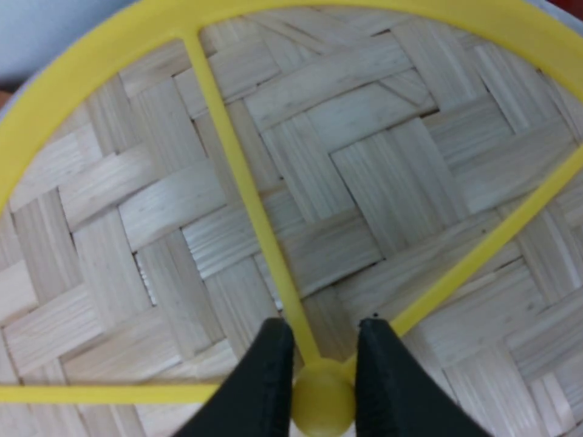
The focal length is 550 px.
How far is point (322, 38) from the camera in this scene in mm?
139

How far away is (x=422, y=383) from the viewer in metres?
0.088

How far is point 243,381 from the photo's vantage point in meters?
0.089

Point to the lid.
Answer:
(378,158)

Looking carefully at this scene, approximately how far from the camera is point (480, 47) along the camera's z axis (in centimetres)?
13.6

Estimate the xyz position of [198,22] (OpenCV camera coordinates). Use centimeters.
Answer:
(-2.4, -5.0, 14.2)

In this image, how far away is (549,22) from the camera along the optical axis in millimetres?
128

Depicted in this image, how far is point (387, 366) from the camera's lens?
0.092 metres

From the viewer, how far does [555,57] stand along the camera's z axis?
0.129 meters

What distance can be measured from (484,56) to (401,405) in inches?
3.65

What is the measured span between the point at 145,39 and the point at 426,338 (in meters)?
0.101

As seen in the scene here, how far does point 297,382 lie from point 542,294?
0.060 m

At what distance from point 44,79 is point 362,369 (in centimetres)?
10.7

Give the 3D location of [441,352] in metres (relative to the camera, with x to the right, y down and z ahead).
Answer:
(0.032, 0.029, 0.117)

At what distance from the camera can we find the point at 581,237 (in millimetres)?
125
